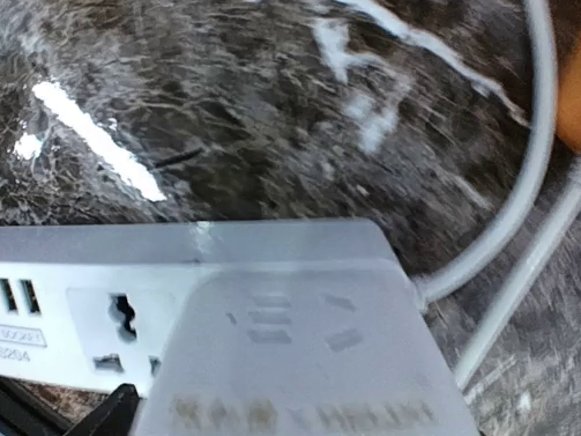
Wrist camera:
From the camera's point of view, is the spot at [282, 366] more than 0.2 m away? no
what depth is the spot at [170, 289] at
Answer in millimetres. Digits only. 100
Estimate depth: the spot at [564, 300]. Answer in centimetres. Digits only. 14.7
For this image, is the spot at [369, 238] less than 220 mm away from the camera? yes
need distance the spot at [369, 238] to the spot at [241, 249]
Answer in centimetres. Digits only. 3.7
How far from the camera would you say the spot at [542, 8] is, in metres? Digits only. 0.101
